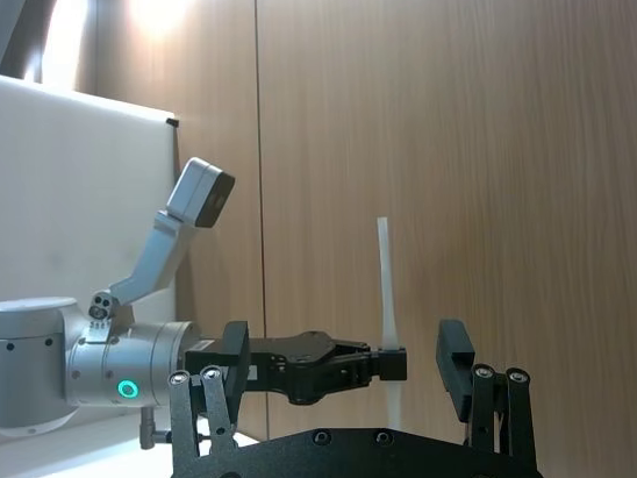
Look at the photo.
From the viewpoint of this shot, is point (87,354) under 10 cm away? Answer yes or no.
No
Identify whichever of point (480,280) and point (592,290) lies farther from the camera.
Point (480,280)
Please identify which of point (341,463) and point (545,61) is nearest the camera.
Point (341,463)
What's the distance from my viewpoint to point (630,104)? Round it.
40 cm
